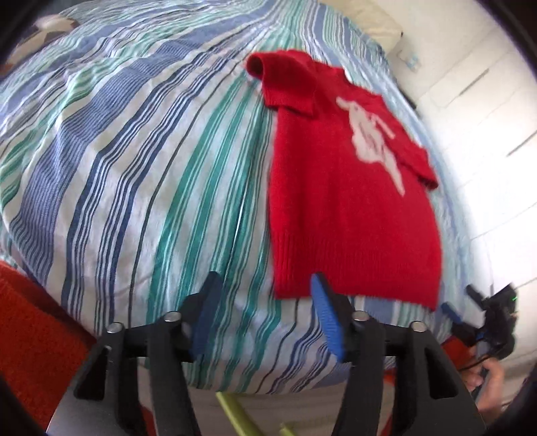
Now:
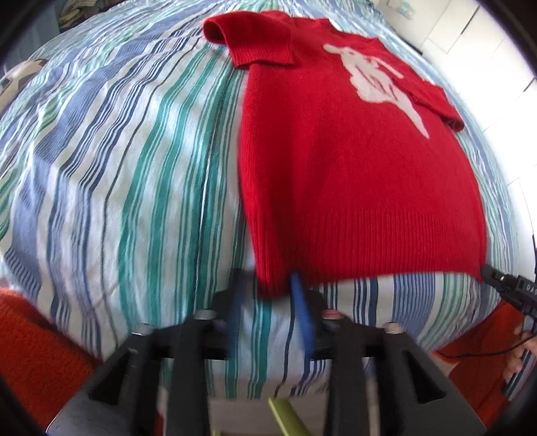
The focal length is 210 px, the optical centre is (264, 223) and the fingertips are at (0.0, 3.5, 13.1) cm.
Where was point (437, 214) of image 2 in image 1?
[405, 258]
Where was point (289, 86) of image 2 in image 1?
[308, 137]
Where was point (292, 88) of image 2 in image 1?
[310, 139]
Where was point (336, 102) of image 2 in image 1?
[340, 158]
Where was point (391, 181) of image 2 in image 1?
[374, 228]
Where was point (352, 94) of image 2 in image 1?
[352, 152]
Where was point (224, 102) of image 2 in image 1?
[259, 140]
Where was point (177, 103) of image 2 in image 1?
[221, 129]
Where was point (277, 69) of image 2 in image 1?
[300, 117]
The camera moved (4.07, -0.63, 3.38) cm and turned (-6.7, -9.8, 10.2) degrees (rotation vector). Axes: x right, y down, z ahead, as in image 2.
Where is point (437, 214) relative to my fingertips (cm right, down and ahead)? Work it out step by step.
In image 1: (405, 258)
Lens distortion: too large to triangulate
Depth ≈ 13.9 cm
Right of the camera ≈ 15.3 cm
Down from the camera ≈ -0.8 cm
Offset = (right, down, depth) − fingertips = (15.3, -0.8, 13.9) − (0.0, 3.5, 13.1) = (15.3, -4.3, 0.8) cm
Is that point where the fingertips would close? no
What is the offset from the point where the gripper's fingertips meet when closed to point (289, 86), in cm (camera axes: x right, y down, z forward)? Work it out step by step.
In image 1: (308, 137)
Lens distortion: noticeable, but triangulation still works here
Without the rotation = (308, 137) rotated by (6.7, 9.8, -10.2) degrees = (331, 91)
Parallax in x = 331 − 289 = 42 px
Pixels from centre = 331 − 264 = 67 px
Depth = (focal length × move right − pixels from centre × move ahead) / parallax = (210 × 4.07 − 67 × 3.38) / 42 = (854.7 − 226.46) / 42 = 628.24 / 42 = 15.0 cm
Right of the camera ≈ 2.1 cm
Down from the camera ≈ -11.7 cm
Offset = (right, down, depth) − fingertips = (2.1, -11.7, 15.0) − (0.0, 3.5, 13.1) = (2.1, -15.2, 1.9) cm
Is that point where the fingertips would close? no
